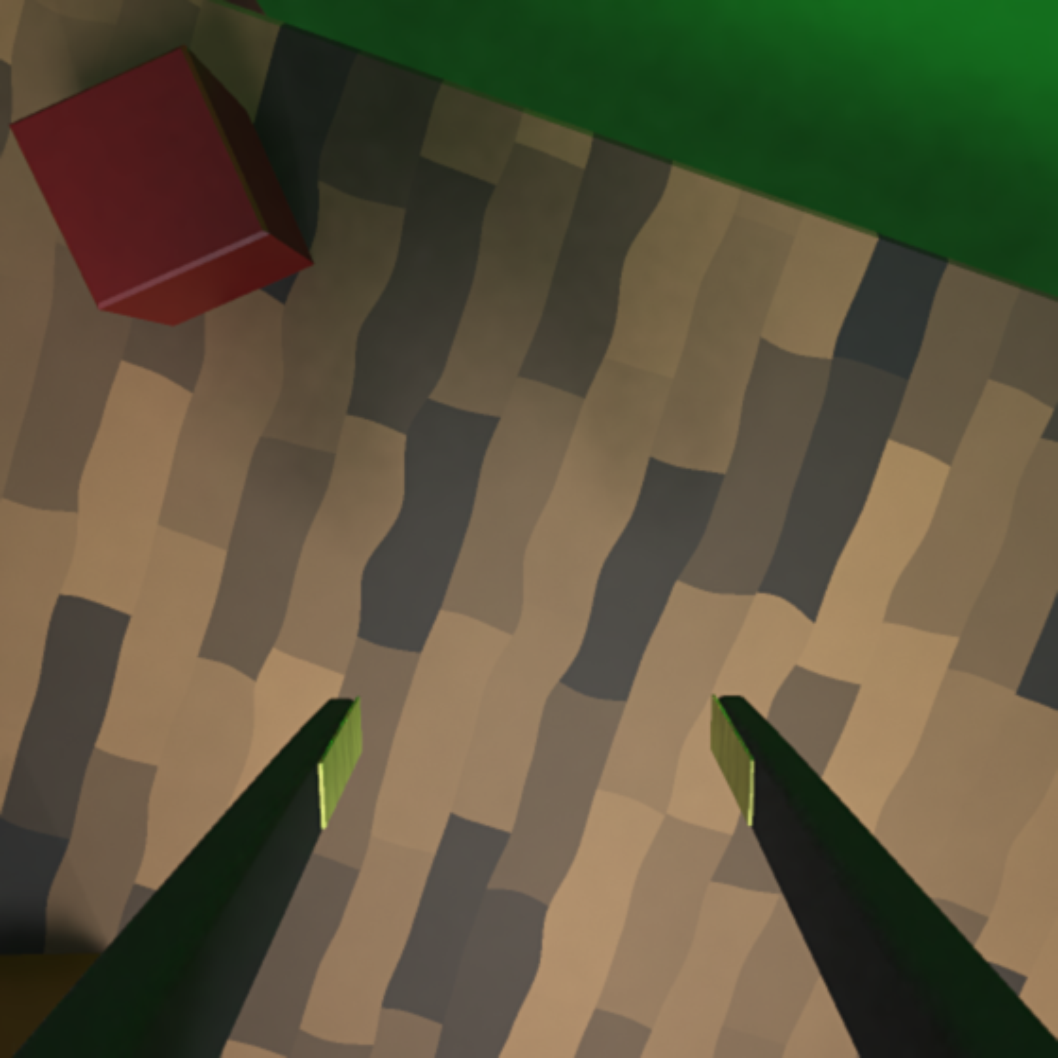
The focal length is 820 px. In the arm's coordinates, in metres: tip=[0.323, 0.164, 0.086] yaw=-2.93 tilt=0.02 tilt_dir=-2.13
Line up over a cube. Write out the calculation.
Cube: at (163, 191)
Spot straight below the gripper: (530, 619)
Gap right in the picture ≈ -0.085 m
Gap up in the picture ≈ 0.117 m
Picture right, in the arm's axes = (cos(yaw), sin(yaw)) = (cos(-2.93), sin(-2.93)) = (-0.978, -0.210)
Picture up, in the arm's axes = (-sin(yaw), cos(yaw)) = (0.210, -0.978)
Move = gap right * picture right + gap up * picture up = -0.085 * (-0.978, -0.210) + 0.117 * (0.210, -0.978) = (0.108, -0.097) m
New position = tip + move = (0.323, 0.164) + (0.108, -0.097) = (0.431, 0.067) m
Length of the move = sqrt(0.108^2 + (-0.097)^2) = 0.145 m
Lined up to begin with (within 0.02 m)? 0.145 >= 0.02, so no
